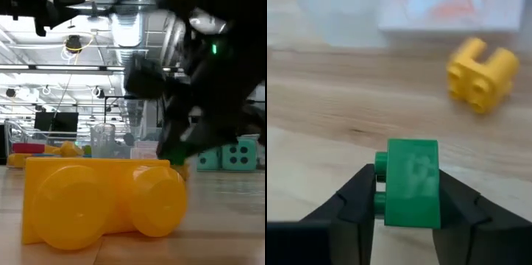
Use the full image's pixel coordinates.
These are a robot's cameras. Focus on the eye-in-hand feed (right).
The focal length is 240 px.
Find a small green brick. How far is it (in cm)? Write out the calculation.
Position in the image: (411, 182)
Edges: (407, 139), (407, 227)
Size in pixels = 227 - 139 = 88 px
Physical size ≈ 3.2 cm
Distance from the camera = focal length × physical size / size in pixels = 240 × 3.2 / 88 = 8.7 cm
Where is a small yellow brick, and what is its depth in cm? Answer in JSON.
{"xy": [481, 73], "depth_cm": 12.2}
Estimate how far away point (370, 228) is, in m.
0.079
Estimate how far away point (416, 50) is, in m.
0.182
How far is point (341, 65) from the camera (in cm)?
19.7
